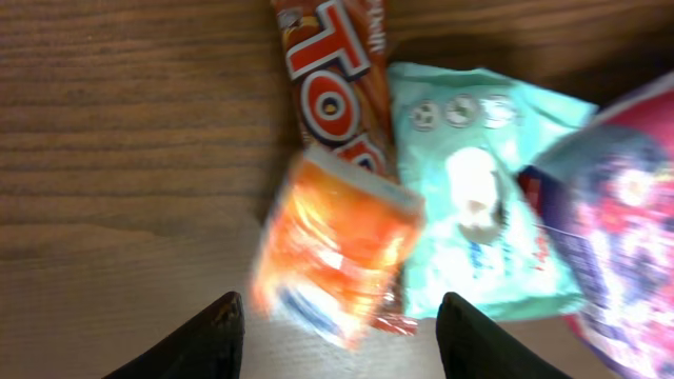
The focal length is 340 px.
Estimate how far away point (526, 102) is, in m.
0.14
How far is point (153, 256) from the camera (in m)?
0.19
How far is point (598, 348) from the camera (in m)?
0.17
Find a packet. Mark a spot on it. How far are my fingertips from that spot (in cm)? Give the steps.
Where the fingertips would meet: pixel (335, 310), depth ≈ 9.5 cm
Packet: pixel (344, 222), depth ≈ 11.9 cm
Ahead = object depth − fingertip depth = 11.9 − 9.5 = 2.4 cm
Right of the fingertips ≈ 0.3 cm
Down from the fingertips ≈ -2.2 cm
Total distance = √(ahead² + right² + down²) = √(2.4² + 0.3² + (-2.2)²) = 3.3 cm
